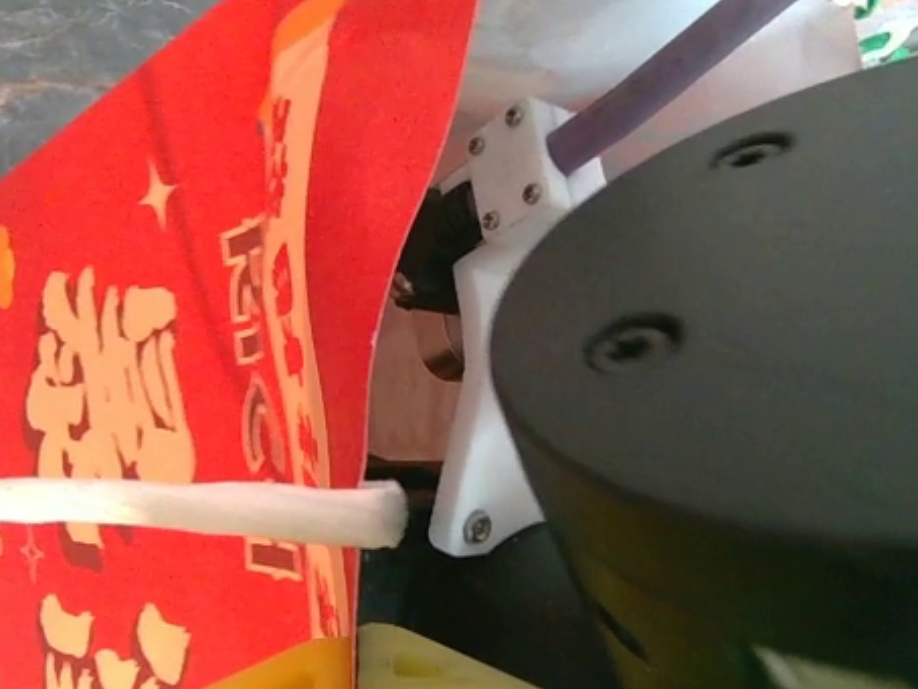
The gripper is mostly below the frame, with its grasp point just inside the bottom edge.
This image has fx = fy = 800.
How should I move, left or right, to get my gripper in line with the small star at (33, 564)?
Left, as far as I can tell.

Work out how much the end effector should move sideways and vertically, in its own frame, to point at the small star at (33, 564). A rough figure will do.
Go 8 centimeters left and 5 centimeters down.

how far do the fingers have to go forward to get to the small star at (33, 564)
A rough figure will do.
It's 8 centimeters.

